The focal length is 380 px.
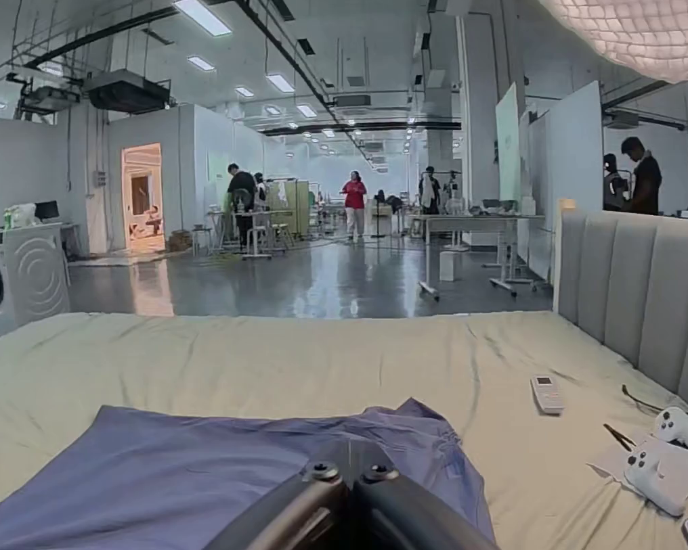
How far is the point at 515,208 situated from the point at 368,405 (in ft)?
11.62

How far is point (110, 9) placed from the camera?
5.12 meters

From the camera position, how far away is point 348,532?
0.08 metres

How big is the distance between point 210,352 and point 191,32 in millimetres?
7862

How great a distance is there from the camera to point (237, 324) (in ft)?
3.98

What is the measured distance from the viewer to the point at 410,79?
743.7 cm

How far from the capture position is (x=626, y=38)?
0.82 metres

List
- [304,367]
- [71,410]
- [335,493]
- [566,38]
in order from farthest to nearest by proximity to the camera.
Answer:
[566,38] → [304,367] → [71,410] → [335,493]

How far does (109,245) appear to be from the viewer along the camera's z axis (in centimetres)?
726.5

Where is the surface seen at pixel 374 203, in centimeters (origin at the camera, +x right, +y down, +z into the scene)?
(58.5, -137.0, 723.5)

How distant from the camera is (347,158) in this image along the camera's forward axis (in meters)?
7.49

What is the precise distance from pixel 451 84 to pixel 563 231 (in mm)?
6991

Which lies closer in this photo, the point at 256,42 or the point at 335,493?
the point at 335,493

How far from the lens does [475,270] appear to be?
15.071 ft

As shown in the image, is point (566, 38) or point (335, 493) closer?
point (335, 493)

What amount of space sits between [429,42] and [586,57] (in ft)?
10.62

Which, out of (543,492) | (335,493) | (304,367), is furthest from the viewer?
(304,367)

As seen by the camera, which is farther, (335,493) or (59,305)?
(59,305)

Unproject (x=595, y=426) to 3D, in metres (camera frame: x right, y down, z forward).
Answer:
(0.436, 0.263, 0.541)

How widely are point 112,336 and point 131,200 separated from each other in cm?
751.8

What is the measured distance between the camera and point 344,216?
745.0cm

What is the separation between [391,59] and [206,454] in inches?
336.93

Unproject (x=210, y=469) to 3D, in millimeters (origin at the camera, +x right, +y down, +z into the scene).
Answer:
(-197, 285, 498)
